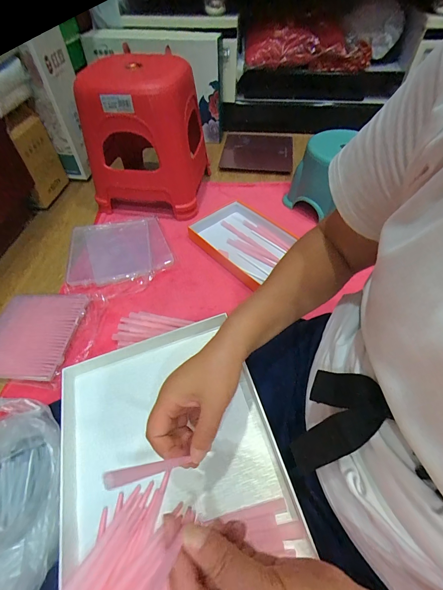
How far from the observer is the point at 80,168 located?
3.163 ft

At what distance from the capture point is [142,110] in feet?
2.17

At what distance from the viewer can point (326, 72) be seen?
1.08 meters

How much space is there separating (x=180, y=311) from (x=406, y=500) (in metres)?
0.51

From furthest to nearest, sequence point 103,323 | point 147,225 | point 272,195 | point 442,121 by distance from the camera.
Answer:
point 272,195
point 147,225
point 103,323
point 442,121

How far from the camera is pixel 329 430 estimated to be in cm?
25.4

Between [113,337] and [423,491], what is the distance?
55.8 centimetres

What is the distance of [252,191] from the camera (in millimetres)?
962

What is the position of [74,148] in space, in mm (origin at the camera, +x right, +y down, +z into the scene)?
(-466, -465, 921)

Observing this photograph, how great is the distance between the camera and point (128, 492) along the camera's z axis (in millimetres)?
348

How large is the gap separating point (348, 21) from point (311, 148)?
622mm

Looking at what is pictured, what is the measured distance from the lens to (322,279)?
0.37 m

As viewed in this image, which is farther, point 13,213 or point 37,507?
point 13,213

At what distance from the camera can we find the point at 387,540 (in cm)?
24.1

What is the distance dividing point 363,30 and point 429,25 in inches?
8.19

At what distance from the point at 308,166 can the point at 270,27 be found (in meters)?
0.59

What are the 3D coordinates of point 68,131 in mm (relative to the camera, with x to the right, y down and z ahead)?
(-464, -496, 882)

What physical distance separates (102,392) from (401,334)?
38.2cm

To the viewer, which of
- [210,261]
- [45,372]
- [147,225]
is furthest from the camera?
[147,225]

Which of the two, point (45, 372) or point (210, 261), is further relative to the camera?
point (210, 261)

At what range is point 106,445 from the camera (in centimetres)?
37.8

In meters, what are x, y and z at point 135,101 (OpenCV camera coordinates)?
(-0.183, -0.412, 0.620)

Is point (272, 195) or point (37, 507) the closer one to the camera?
point (37, 507)
